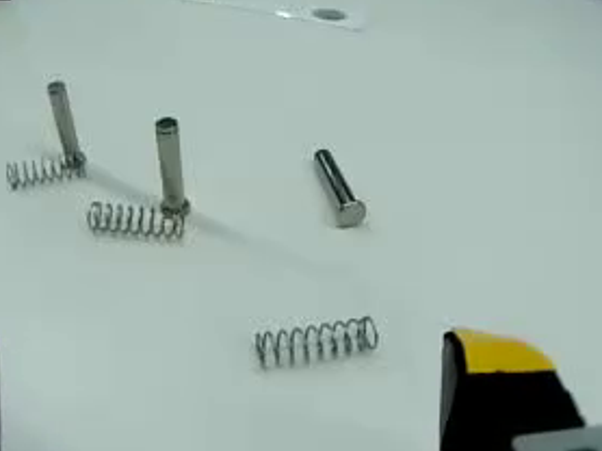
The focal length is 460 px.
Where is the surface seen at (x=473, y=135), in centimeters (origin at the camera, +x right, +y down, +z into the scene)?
(13.4, -6.2, 32.8)

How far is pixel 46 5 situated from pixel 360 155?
49.4 cm

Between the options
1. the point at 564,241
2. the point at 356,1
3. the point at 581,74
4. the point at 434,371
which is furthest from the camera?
the point at 356,1

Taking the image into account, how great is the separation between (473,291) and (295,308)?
0.092 meters

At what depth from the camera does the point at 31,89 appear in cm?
32.9

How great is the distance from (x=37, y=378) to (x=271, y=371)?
9.9cm

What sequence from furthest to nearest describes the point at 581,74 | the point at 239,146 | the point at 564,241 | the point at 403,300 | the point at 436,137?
the point at 581,74, the point at 436,137, the point at 239,146, the point at 564,241, the point at 403,300

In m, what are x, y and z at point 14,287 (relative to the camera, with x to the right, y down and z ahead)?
(-0.139, 0.038, 0.195)

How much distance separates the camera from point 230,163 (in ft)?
0.928

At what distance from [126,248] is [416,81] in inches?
11.33

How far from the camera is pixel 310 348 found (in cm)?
19.8

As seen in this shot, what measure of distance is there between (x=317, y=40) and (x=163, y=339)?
35.0 centimetres

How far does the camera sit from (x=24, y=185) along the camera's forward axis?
9.73 inches

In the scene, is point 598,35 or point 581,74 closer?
point 581,74

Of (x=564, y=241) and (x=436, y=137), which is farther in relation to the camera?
(x=436, y=137)

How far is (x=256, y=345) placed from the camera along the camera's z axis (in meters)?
0.190

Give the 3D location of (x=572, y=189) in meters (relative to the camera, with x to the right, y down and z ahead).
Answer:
(0.198, -0.014, 0.289)

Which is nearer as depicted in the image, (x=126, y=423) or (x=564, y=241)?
(x=126, y=423)

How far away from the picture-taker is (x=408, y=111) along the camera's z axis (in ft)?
1.132

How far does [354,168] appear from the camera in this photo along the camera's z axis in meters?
0.290

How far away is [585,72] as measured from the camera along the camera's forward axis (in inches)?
17.54

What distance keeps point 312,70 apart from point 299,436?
310 mm

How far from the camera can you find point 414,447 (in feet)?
0.544
